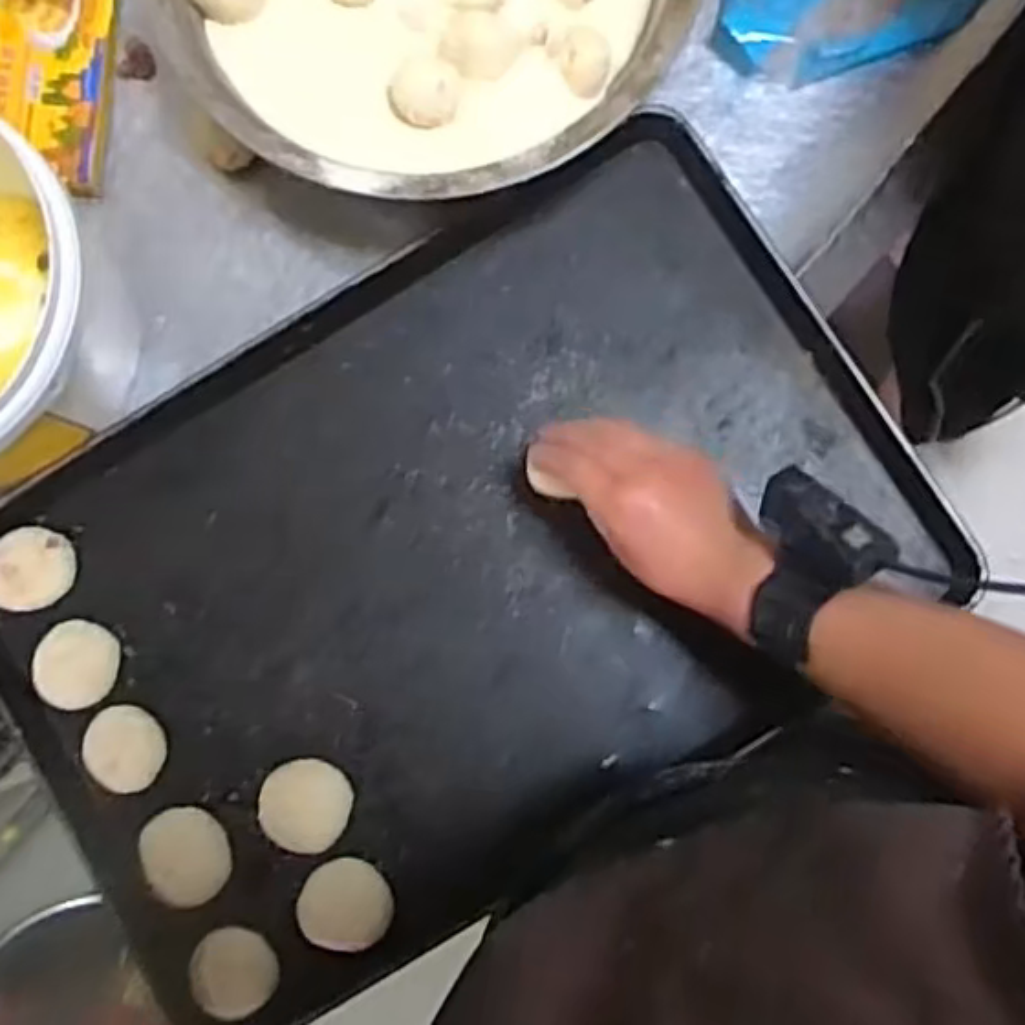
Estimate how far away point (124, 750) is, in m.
0.713
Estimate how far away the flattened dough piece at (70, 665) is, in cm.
72.7
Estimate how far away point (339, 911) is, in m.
0.691
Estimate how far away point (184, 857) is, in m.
0.705
